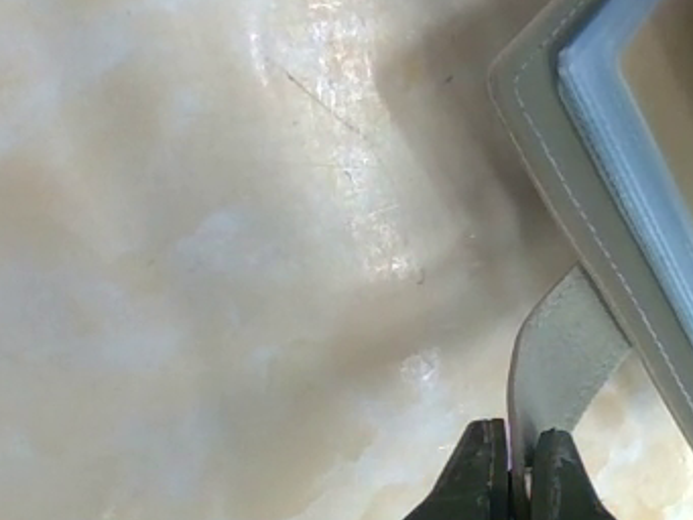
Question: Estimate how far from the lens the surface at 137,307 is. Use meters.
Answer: 0.150 meters.

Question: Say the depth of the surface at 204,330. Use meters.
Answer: 0.154 meters.

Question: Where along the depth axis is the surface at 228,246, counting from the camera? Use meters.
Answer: 0.153 meters.

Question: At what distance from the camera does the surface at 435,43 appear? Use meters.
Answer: 0.160 meters.

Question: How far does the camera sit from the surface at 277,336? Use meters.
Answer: 0.159 meters.

